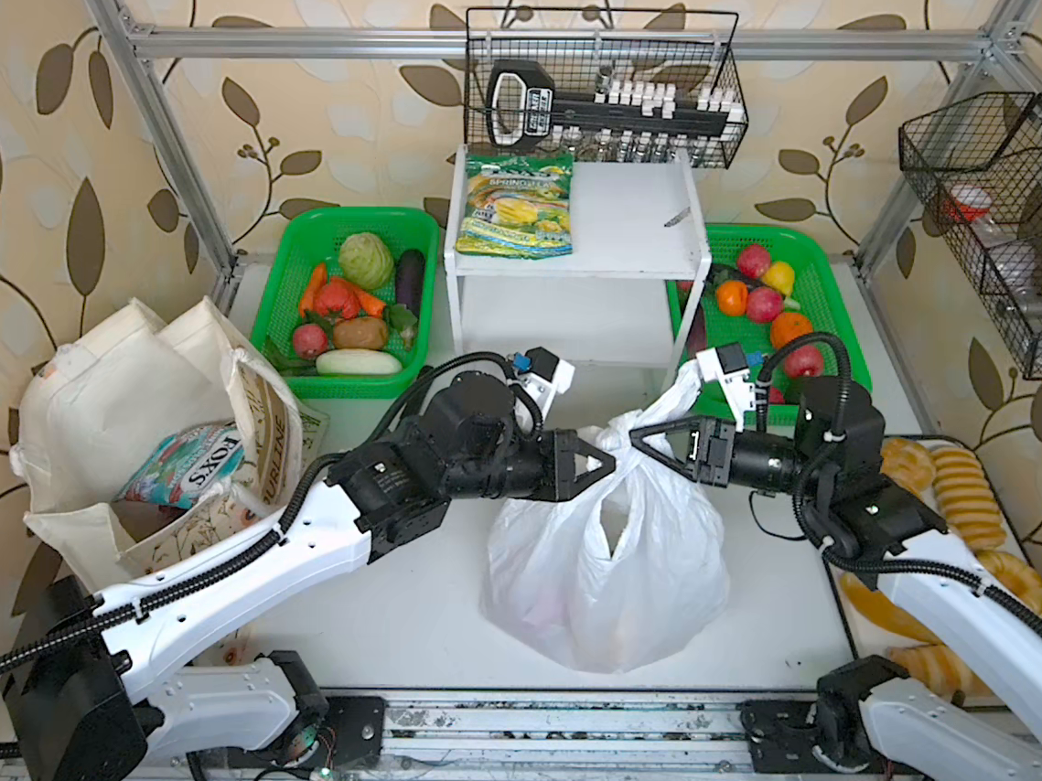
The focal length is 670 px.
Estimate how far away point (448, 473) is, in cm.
55.2
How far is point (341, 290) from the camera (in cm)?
109.7
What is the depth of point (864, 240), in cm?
122.4
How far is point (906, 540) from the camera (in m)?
0.551
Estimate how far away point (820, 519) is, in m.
0.597
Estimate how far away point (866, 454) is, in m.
0.584
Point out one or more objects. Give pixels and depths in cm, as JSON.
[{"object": "yellow green snack bag", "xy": [517, 207], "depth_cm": 78.4}, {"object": "small orange persimmon", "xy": [732, 295], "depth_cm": 110.4}, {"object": "green cabbage", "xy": [366, 260], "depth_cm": 110.4}, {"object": "brown potato", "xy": [350, 333], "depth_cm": 104.5}, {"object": "red tomato", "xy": [338, 295], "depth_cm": 108.5}, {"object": "dark purple eggplant", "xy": [410, 289], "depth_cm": 112.3}]
